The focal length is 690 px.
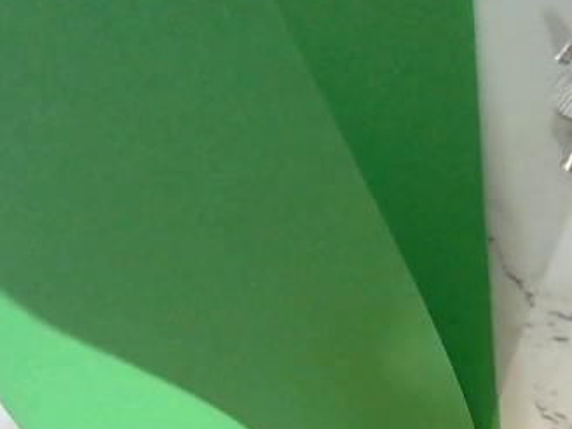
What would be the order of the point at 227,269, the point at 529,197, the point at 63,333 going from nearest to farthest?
the point at 529,197 → the point at 227,269 → the point at 63,333

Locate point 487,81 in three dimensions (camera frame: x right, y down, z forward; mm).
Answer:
(18, -12, 60)

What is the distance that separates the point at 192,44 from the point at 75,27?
14 mm

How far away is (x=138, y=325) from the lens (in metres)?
0.097

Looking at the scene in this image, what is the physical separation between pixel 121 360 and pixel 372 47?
0.062 meters

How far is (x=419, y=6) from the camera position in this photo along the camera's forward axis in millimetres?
62

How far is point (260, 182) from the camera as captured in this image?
0.246ft

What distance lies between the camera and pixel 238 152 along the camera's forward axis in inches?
2.95

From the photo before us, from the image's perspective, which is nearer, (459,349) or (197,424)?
(459,349)

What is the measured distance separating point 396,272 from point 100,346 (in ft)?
0.177

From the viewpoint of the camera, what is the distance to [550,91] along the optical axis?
5.7 cm

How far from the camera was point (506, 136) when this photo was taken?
6.0cm

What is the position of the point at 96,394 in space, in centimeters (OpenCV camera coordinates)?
(-3.0, 2.9, 11.1)

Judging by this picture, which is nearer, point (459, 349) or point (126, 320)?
point (459, 349)

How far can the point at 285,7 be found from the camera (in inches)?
2.82

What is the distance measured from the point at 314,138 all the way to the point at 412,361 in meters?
0.025

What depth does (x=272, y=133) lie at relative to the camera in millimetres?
72

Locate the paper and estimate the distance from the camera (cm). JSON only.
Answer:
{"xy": [152, 150], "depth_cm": 8.1}
